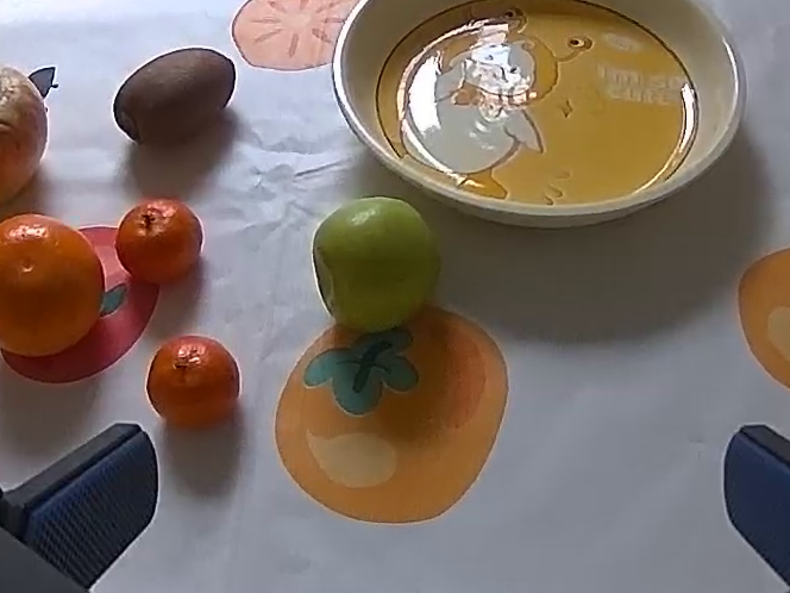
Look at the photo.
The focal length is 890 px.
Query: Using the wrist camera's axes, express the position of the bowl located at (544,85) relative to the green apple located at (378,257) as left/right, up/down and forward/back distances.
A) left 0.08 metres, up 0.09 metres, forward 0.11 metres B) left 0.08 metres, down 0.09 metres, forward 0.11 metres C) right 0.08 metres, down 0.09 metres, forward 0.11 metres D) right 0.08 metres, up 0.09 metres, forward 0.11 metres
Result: D
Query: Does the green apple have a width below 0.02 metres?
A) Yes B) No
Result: B
